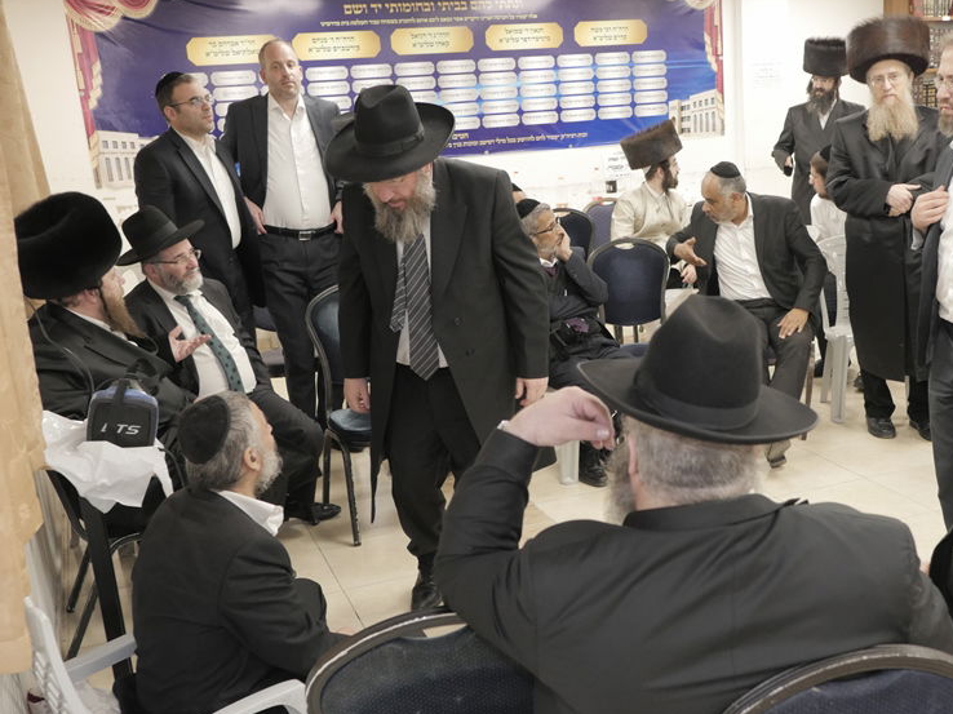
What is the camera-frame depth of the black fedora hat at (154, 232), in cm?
438.0
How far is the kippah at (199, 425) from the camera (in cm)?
242.0
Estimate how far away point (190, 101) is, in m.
4.428
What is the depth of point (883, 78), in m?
4.978
